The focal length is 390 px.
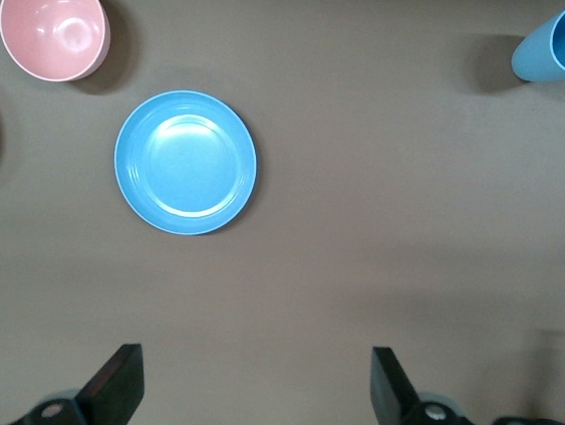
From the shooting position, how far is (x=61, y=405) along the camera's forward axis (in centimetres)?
10.9

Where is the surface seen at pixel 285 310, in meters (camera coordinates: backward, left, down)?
(-0.581, -0.005, 0.147)

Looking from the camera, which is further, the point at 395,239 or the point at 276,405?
the point at 276,405

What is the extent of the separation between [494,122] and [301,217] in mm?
295

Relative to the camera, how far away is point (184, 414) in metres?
0.616

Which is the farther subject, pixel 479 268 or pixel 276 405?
pixel 276 405

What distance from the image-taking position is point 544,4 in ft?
1.646

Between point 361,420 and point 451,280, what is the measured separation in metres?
0.260

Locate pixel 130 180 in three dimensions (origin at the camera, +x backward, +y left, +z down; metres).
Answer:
(-0.551, 0.214, -0.045)

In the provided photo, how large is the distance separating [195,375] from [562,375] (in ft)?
1.832

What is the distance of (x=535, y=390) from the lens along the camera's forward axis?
1.898 feet

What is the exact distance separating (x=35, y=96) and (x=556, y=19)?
666mm

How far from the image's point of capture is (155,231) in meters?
0.574

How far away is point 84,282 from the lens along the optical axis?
592mm

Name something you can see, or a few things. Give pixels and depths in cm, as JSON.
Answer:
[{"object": "blue plate", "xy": [185, 162], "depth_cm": 55.1}]

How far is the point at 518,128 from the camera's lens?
0.525m

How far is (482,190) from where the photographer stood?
539mm

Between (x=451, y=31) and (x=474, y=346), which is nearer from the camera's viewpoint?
(x=451, y=31)
